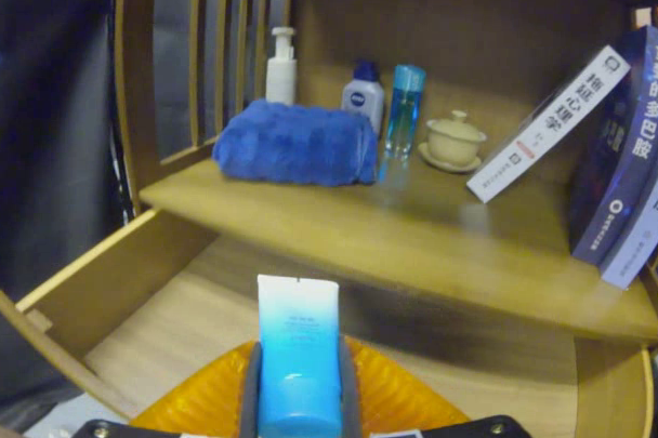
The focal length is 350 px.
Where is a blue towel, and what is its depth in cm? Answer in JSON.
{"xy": [305, 145], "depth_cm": 33.5}
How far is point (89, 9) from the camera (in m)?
0.507
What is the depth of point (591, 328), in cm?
19.1
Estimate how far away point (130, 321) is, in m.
0.318
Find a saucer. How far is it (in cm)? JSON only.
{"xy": [459, 170], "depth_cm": 40.8}
